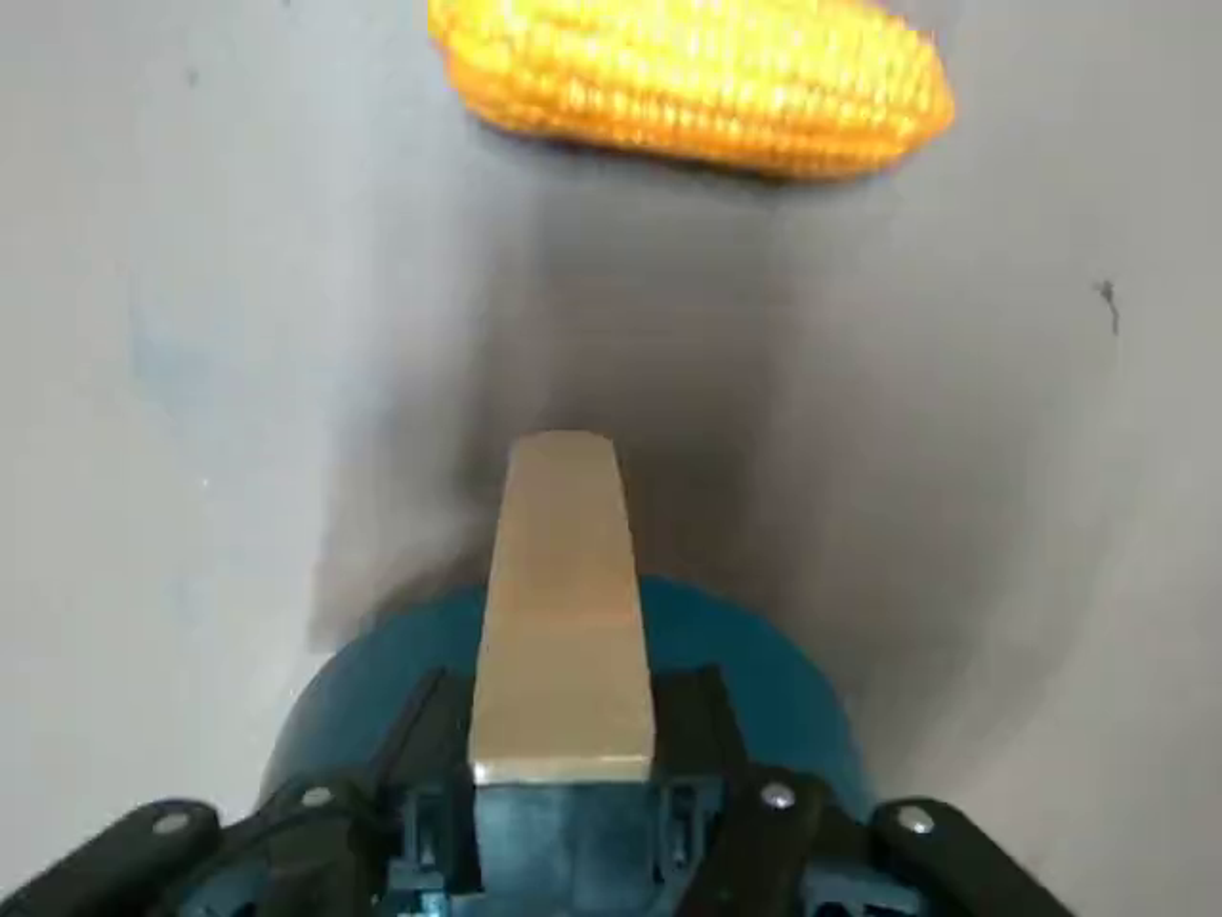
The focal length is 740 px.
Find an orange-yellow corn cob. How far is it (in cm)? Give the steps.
Location: (688, 81)
Edges: (455, 89), (949, 89)
Span in the image = 949 - 455 = 494 px
True span ≈ 12.5 cm
Distance from the camera = focal length · true span / span in the image = 740 · 12.5 / 494 = 18.7 cm
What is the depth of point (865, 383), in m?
0.250
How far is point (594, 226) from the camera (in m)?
0.223
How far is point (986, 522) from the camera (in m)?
0.277
